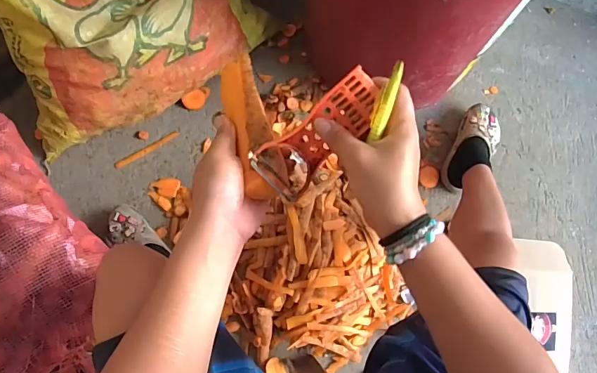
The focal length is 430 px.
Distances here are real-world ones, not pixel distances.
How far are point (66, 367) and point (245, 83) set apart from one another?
1.709 feet

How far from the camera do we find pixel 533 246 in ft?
2.588

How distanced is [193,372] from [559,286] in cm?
78.5

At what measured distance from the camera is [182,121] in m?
0.898

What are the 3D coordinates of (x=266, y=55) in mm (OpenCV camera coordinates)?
(-66, -298, 949)

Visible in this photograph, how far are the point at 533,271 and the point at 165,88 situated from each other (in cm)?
80.0

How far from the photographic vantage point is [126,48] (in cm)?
66.8

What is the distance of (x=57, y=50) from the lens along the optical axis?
2.114 feet

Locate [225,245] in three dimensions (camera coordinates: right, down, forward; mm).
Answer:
(-59, 47, 343)

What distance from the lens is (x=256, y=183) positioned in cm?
36.4

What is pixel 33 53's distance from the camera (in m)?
0.656

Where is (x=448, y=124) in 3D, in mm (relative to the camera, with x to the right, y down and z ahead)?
(339, -150, 940)

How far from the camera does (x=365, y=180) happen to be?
12.60 inches

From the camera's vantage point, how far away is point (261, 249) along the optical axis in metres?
0.778

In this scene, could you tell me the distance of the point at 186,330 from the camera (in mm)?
307

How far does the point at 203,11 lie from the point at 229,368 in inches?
24.67
